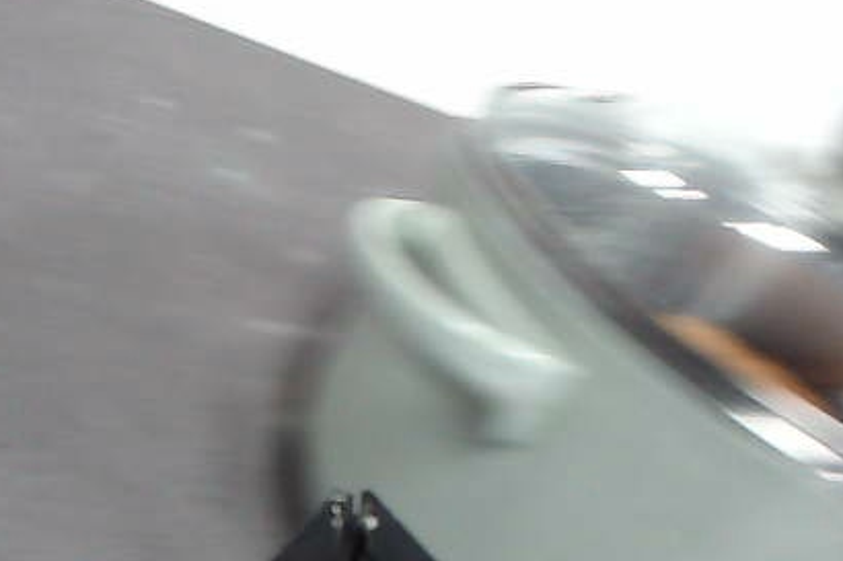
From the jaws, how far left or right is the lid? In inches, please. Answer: 7.2 right
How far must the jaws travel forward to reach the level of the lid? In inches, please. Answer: 9.4
